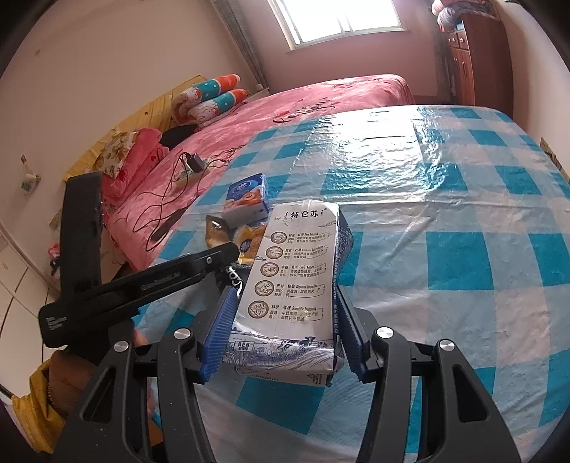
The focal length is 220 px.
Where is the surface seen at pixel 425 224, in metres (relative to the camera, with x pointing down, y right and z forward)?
(-0.010, 0.121, 0.165)

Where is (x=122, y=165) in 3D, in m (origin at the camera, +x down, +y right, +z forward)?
(-0.509, -1.180, 1.185)

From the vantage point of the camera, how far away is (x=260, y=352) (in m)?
0.09

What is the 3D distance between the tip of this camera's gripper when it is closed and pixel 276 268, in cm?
1.9

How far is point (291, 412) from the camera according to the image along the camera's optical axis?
0.350ft

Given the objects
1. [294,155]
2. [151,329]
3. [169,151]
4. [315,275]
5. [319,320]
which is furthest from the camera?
[169,151]

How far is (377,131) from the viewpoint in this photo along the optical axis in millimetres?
310

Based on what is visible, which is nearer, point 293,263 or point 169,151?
point 293,263

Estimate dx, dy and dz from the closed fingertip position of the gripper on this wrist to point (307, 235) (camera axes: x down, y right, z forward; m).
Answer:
(-0.037, 0.013, 0.017)

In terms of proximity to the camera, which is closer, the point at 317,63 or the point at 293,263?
the point at 293,263

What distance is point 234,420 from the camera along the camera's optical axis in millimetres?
111

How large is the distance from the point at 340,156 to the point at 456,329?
261mm

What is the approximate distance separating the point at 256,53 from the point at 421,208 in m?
3.15

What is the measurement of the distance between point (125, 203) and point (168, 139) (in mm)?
764

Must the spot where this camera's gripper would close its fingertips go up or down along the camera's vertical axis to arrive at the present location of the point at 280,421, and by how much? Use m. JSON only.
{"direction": "down", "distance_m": 0.082}

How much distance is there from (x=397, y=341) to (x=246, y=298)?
81 mm

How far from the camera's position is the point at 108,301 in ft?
0.29

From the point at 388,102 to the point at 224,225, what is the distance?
0.92 meters

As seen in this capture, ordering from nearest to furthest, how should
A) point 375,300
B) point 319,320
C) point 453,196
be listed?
point 319,320, point 375,300, point 453,196

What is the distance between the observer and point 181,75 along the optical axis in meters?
1.81

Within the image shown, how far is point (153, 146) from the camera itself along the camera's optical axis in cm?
140.2

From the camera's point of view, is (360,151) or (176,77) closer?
(360,151)

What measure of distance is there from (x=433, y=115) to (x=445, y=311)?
1.190 ft

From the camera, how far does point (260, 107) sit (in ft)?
4.59

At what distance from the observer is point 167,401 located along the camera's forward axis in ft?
0.14

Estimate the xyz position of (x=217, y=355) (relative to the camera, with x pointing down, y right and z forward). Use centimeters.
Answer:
(5.0, -2.9, 7.9)

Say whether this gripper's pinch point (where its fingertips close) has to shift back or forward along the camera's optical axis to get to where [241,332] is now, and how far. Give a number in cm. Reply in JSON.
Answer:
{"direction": "back", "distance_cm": 2.8}
